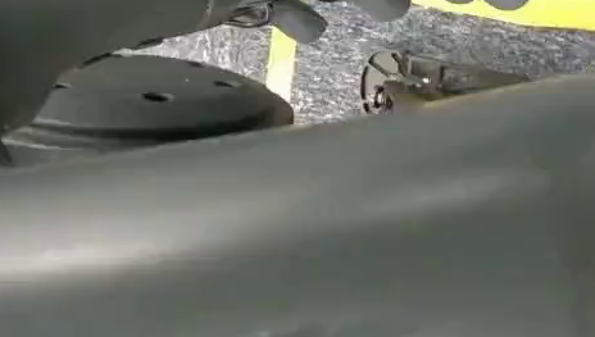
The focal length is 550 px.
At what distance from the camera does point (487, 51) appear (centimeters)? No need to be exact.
around 58 centimeters

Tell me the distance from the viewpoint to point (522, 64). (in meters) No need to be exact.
around 0.56 meters

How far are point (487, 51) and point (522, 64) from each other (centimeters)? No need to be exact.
around 4 centimeters

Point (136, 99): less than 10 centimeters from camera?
no

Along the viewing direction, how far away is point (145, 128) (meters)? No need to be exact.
around 0.17 meters

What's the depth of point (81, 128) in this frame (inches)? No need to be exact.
around 6 inches

